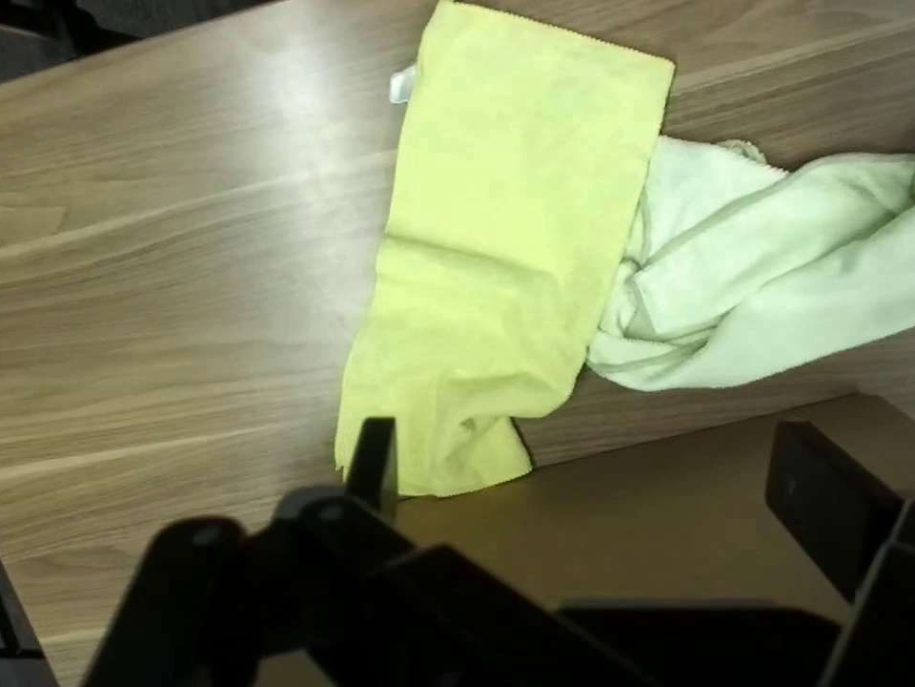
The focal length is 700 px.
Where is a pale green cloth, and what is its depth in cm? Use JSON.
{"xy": [787, 265], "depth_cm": 44.8}
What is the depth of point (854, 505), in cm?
12.7
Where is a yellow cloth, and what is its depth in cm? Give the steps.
Pixel: (533, 117)
Opposite edges: (384, 236), (608, 292)
Apparent size = √((608 − 384)² + (292 − 236)²) = 231 px
Real size ≈ 15.4 cm
Distance = focal length × real size ÷ apparent size = 700 × 15.4 ÷ 231 = 46.7 cm
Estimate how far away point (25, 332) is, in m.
0.545
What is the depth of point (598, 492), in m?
0.471
